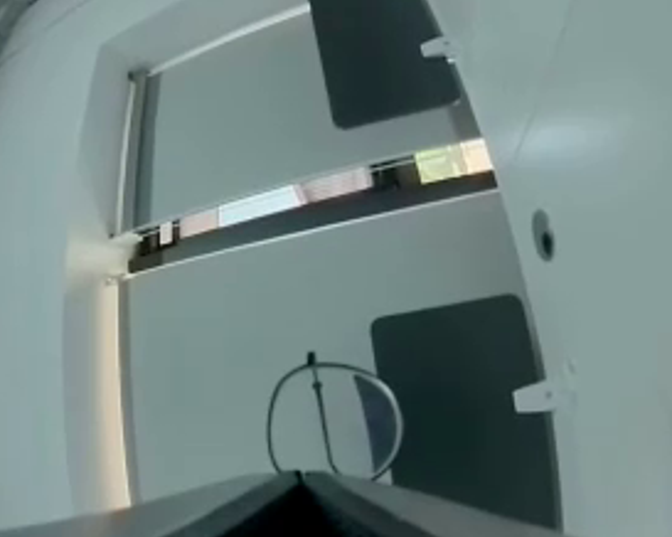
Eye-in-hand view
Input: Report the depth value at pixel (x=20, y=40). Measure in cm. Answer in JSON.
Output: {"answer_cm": 140.0}
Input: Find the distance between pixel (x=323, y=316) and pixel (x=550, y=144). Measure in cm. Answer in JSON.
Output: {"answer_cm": 53.8}
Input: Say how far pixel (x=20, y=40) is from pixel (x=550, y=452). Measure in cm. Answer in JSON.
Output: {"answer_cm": 261.7}
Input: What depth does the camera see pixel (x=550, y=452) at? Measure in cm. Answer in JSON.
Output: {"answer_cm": 45.3}
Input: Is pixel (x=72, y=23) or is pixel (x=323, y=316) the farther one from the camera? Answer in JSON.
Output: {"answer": "pixel (x=72, y=23)"}
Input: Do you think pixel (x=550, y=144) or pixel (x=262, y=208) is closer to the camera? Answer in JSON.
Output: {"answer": "pixel (x=550, y=144)"}
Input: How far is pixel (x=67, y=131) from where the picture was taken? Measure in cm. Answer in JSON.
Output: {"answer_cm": 96.7}
